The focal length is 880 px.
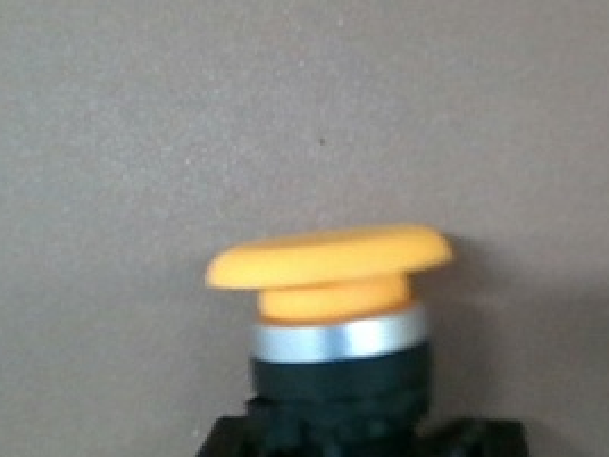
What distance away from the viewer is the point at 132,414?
17.5 cm

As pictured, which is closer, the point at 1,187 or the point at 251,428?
the point at 251,428

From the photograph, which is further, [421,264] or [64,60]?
[64,60]

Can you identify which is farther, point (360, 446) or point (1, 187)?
point (1, 187)

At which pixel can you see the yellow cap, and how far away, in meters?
(328,264), 0.142 meters

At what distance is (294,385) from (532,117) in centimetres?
6.5

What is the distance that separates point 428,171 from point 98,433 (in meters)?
0.079

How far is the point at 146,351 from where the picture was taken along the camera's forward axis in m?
0.174

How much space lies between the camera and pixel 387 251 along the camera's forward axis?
142mm

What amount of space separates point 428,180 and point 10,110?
0.084m

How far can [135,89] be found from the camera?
17.6 centimetres

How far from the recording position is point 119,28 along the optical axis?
0.177 metres

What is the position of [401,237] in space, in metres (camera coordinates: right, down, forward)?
(0.016, 0.001, 0.144)

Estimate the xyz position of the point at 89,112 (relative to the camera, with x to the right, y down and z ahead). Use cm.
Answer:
(-4.1, -2.3, 17.8)

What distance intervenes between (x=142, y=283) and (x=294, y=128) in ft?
0.136

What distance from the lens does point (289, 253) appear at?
144 mm

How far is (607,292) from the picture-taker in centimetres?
15.5

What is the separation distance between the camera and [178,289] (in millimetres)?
173
